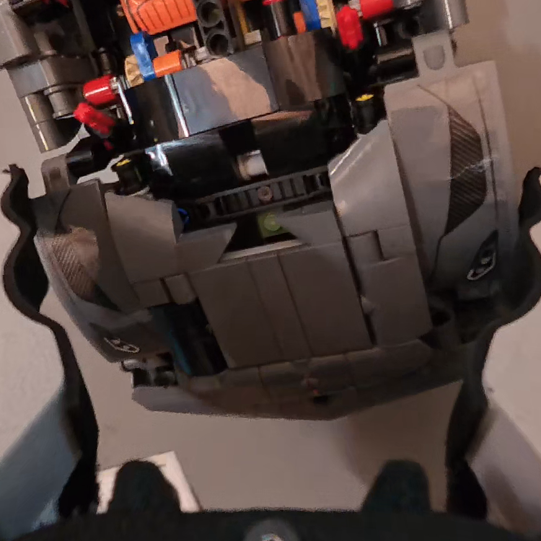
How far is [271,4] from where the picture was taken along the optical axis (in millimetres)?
114

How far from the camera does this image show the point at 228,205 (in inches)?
5.06

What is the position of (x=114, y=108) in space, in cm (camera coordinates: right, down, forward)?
(-4.4, -4.7, 13.7)

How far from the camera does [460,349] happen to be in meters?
0.137

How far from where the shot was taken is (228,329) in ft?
0.440

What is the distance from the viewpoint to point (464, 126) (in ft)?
0.351

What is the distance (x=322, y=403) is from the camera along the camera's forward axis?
0.504 feet

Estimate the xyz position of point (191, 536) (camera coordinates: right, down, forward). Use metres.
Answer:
(-0.008, 0.026, 0.054)

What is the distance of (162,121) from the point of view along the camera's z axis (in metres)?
0.124

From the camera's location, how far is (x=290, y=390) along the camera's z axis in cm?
14.6

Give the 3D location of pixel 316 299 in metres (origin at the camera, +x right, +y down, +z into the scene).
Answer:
(0.011, 0.006, 0.126)

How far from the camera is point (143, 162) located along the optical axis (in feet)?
0.429
